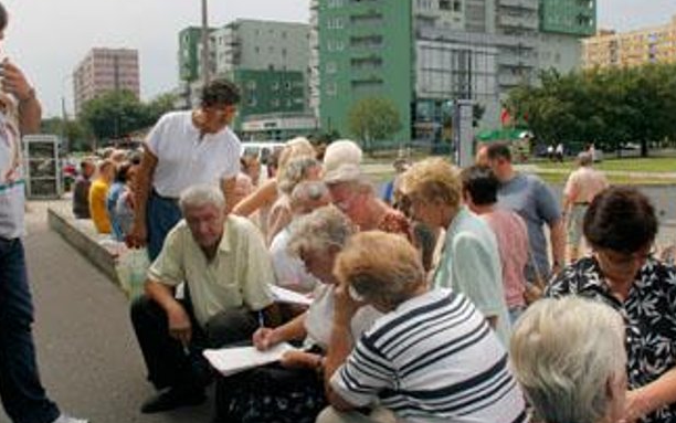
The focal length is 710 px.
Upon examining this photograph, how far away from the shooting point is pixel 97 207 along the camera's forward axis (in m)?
12.5

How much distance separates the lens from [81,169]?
759 inches

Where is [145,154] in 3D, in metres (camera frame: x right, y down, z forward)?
(-1.43, -0.43, 5.34)

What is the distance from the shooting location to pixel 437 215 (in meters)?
3.69

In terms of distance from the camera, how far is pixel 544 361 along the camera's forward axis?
5.45 ft

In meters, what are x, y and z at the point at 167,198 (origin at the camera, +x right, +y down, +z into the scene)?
(-1.30, -0.10, 5.49)

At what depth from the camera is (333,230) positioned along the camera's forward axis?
3333mm

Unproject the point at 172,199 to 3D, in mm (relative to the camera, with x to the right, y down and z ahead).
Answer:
(-1255, -96, 5488)

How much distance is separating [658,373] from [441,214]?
147 cm

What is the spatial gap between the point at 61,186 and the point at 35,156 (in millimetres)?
1619

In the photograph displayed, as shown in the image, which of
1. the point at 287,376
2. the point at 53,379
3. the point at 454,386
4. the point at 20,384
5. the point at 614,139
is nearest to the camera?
the point at 454,386

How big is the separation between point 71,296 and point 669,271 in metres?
7.46

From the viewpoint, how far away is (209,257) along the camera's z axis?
14.8 feet

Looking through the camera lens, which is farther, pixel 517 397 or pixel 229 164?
pixel 229 164

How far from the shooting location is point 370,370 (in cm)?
242

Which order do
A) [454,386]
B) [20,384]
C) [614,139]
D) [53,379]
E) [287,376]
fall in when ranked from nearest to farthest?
[454,386] < [287,376] < [20,384] < [53,379] < [614,139]

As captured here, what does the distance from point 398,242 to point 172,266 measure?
2.30 metres

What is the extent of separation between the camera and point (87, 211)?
1648cm

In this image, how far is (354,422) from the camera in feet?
8.85

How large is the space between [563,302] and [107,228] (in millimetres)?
11505

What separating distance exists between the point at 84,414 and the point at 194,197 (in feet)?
5.23

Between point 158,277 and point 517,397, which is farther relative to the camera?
point 158,277

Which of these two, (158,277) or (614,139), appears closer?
(158,277)
